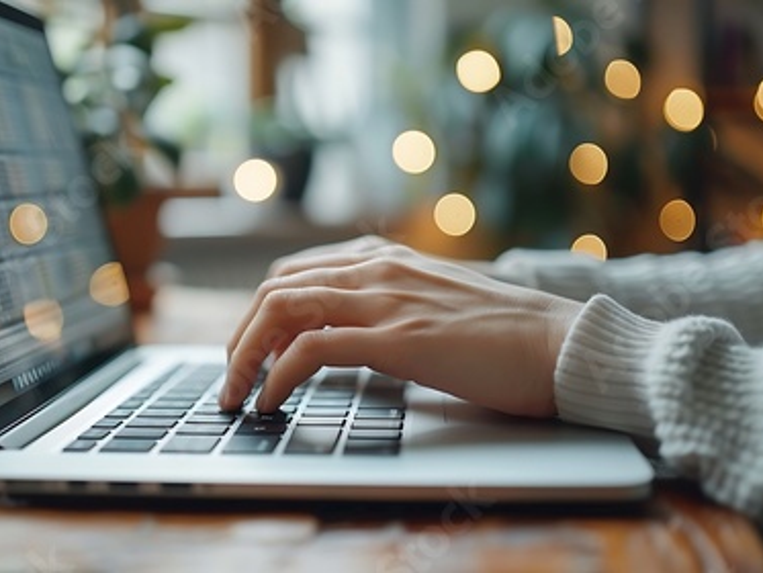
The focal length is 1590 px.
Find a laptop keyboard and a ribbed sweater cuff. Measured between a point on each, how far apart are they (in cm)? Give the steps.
Laptop keyboard: at (248, 430), depth ~ 54.9 cm
Ribbed sweater cuff: at (606, 369), depth ~ 53.7 cm
Gap in the image plane ~ 12.3 cm
Depth gap = 54.9 - 53.7 = 1.2 cm
Straight-line distance = sqrt(gap in the image plane**2 + depth gap**2) = sqrt(12.3**2 + 1.2**2) = 12.4 cm
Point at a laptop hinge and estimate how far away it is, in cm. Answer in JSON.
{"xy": [66, 404], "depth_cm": 60.2}
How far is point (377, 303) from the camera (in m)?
0.583
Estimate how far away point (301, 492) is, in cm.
48.9
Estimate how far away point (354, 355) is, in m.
0.565
